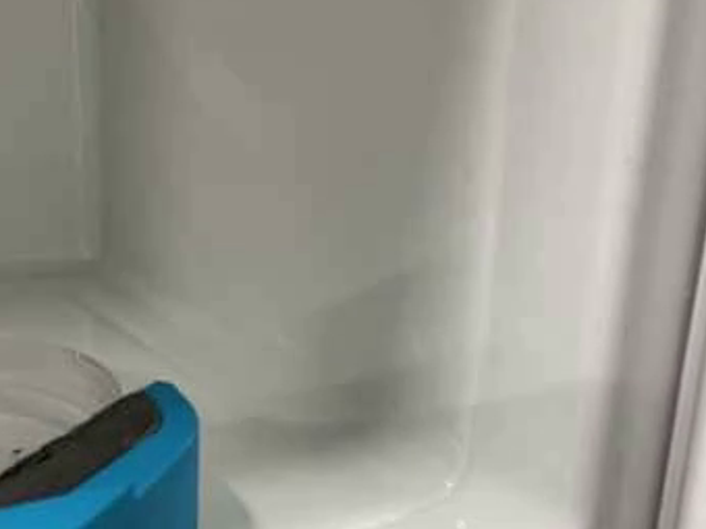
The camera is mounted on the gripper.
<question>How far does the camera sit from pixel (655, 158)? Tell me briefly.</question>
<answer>Approximately 0.122 m.</answer>
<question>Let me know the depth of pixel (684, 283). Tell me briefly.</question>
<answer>The depth is 0.127 m.</answer>
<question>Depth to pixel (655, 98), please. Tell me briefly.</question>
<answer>The camera is 0.120 m from pixel (655, 98).</answer>
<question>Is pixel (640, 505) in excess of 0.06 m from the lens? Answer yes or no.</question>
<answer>yes</answer>
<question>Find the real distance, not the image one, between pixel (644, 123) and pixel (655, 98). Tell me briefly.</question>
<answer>Estimated: 0.003 m.</answer>
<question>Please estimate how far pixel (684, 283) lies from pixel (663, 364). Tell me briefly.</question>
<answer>The distance is about 0.011 m.</answer>
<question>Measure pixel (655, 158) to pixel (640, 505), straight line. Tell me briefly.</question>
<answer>Somewhere around 0.051 m.</answer>
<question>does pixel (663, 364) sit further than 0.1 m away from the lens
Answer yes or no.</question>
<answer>yes</answer>
